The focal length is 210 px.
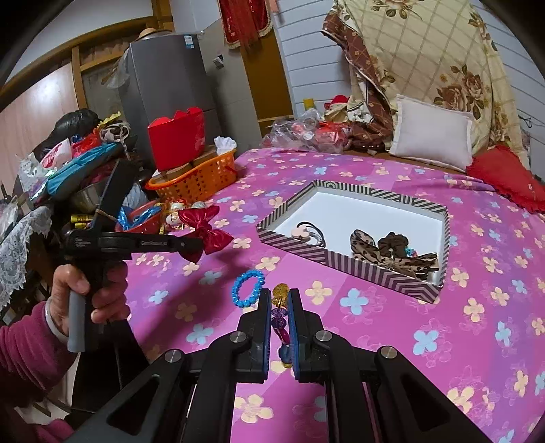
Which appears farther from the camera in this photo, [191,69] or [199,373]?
[191,69]

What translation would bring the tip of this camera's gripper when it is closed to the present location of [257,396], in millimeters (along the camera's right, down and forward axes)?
(-20, 136, 58)

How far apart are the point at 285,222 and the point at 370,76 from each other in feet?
2.85

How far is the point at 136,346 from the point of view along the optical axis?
0.853ft

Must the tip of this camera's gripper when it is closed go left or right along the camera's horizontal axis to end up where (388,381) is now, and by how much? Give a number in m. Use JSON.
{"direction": "right", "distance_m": 0.035}

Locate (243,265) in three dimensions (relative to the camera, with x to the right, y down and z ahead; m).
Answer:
(-0.055, 0.042, 0.368)

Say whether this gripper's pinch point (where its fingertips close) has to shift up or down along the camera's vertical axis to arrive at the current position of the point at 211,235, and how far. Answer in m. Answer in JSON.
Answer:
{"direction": "up", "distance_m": 0.045}

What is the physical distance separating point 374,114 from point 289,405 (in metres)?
1.10

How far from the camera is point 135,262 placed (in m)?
0.46

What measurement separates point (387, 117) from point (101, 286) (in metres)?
1.17

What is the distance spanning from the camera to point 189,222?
30.6 centimetres

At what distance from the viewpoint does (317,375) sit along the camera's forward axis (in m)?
0.07

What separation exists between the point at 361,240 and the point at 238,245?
24.0 cm

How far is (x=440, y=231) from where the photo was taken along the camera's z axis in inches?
12.47

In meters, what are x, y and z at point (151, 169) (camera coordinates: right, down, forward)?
(-0.852, -0.503, 1.210)

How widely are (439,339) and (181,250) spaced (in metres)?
0.35

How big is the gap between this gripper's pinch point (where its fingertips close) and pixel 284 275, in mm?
202

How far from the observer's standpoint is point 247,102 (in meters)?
1.39

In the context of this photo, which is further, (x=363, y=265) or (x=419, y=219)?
(x=419, y=219)

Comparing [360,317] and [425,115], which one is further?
[425,115]

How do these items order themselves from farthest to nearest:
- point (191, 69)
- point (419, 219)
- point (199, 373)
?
point (191, 69)
point (419, 219)
point (199, 373)

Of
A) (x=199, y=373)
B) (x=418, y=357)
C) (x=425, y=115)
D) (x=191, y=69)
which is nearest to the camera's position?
(x=199, y=373)

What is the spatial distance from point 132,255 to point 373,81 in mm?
1172

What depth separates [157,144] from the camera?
509 mm

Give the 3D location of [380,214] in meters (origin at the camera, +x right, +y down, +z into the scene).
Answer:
(0.222, -0.058, 0.399)

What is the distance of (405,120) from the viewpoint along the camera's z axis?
0.73m

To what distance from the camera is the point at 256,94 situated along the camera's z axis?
1.29m
